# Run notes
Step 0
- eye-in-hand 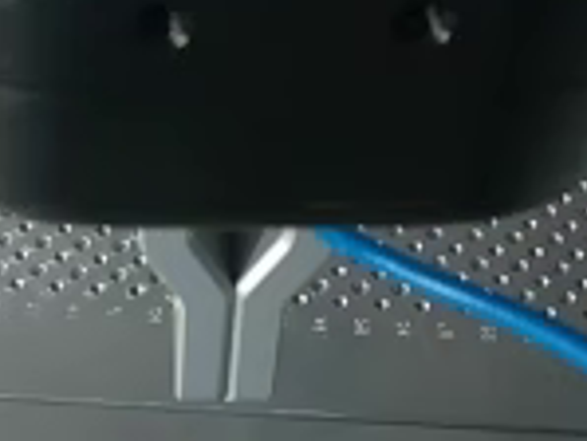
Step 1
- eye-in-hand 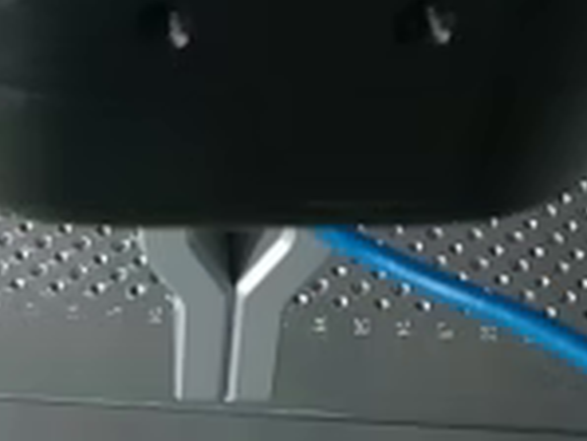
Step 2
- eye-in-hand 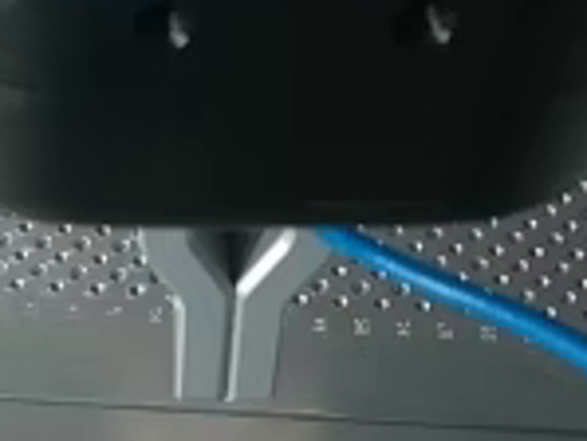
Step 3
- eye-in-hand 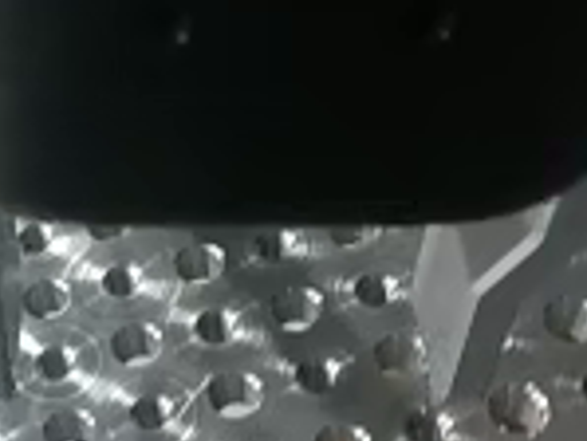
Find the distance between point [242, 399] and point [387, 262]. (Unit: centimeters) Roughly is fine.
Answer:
4
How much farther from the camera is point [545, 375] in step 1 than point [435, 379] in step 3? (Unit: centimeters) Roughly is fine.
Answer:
38
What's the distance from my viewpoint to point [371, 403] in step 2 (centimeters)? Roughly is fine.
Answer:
55
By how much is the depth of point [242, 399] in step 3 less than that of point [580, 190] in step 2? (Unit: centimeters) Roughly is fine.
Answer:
47
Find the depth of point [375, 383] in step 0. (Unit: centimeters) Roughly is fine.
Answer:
56
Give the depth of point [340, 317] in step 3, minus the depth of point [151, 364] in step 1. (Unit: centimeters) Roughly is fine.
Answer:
-34
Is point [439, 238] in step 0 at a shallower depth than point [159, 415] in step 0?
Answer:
No.
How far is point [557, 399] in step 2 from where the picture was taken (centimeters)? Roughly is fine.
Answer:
56
